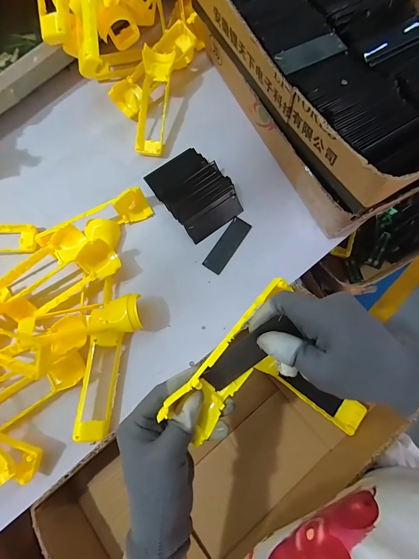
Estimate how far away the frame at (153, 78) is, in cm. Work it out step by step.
Opposite edges: (159, 52), (144, 155)
Actual span ~ 16.4 cm
Span in pixels = sqrt((159 - 144)**2 + (155 - 52)**2) = 104 px
Focal length ~ 280 px
Depth = focal length * actual span / span in pixels = 280 * 16.4 / 104 = 44.2 cm
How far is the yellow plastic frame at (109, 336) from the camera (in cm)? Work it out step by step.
Opposite edges: (117, 298), (99, 441)
Actual span ~ 18.6 cm
Span in pixels = sqrt((117 - 99)**2 + (441 - 298)**2) = 144 px
Depth = focal length * actual span / span in pixels = 280 * 18.6 / 144 = 36.2 cm
